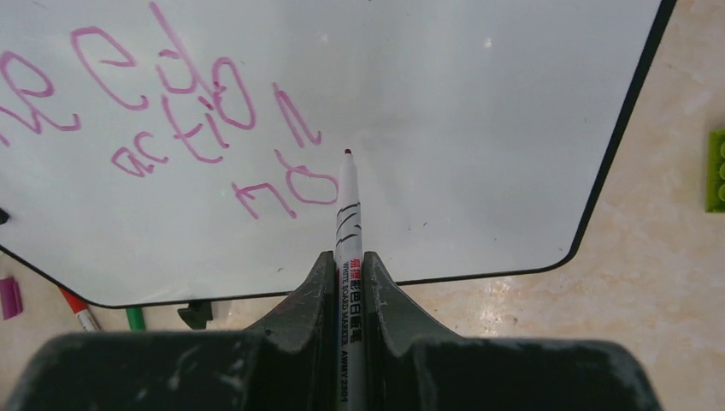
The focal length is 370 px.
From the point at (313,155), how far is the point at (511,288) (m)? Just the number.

0.210

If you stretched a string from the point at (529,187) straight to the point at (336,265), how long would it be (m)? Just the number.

0.147

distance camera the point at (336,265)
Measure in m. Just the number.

0.122

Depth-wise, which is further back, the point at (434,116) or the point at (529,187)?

point at (529,187)

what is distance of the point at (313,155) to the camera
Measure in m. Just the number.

0.202

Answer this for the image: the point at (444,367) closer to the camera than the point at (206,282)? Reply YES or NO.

YES

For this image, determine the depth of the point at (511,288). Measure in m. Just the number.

0.310

